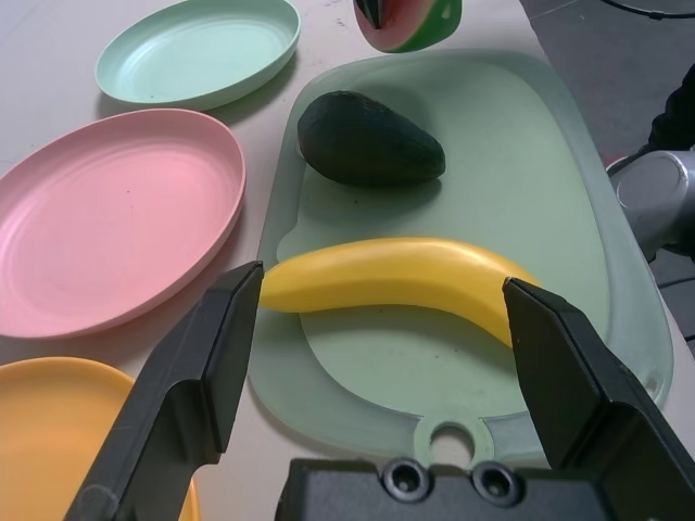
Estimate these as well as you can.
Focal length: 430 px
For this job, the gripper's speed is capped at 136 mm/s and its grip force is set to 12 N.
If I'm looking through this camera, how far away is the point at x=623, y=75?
145.6 cm.
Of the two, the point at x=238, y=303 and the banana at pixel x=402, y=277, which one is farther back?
The banana at pixel x=402, y=277.
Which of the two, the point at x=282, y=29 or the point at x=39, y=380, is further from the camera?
The point at x=282, y=29.
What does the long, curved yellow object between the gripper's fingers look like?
A toy banana
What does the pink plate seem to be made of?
Plastic
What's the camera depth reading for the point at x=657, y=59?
146.8 cm.
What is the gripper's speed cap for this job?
The gripper's speed is capped at 136 mm/s.
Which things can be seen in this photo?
There are mint green, pink and orange plates, a green cutting board, a banana, a dark green avocado-like object, part of a watermelon-like piece and black gripper fingers.
